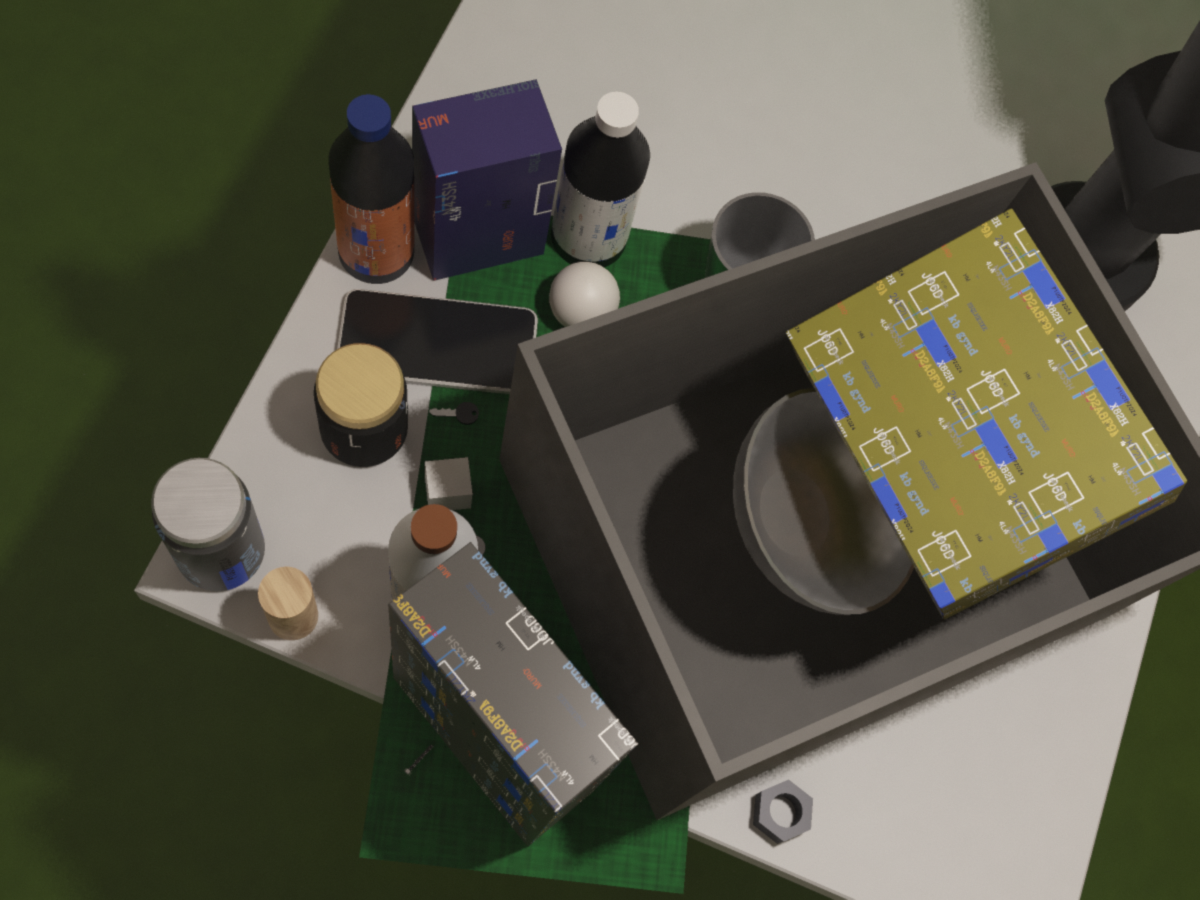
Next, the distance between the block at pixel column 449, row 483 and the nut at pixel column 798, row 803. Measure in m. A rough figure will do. 0.35 m
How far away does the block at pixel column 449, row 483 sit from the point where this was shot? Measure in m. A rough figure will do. 1.07 m
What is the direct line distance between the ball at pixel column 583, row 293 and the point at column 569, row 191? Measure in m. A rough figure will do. 0.08 m
